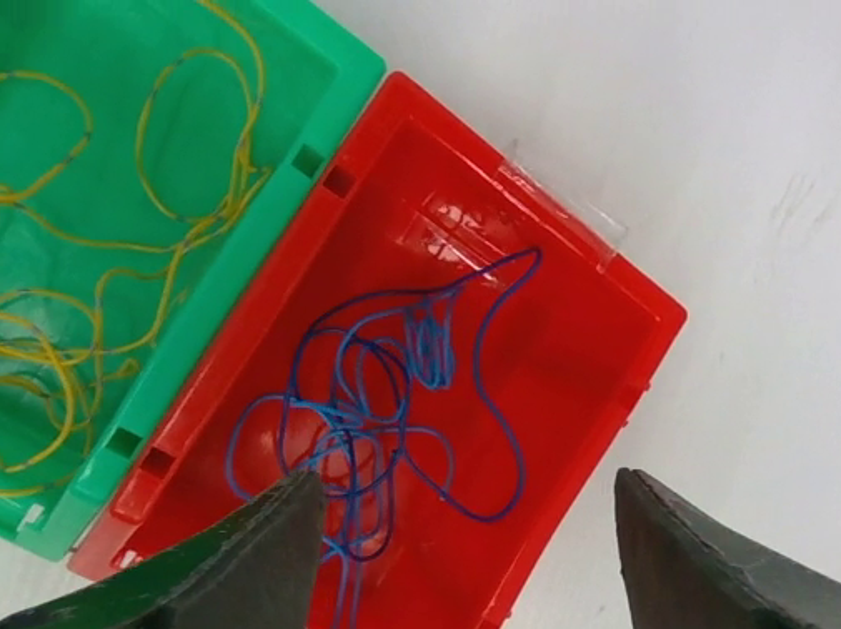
Q: What's the distance between the gripper's fingertips and the red tray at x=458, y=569?
A. 22.9 cm B. 47.1 cm C. 11.1 cm D. 97.0 cm
A: C
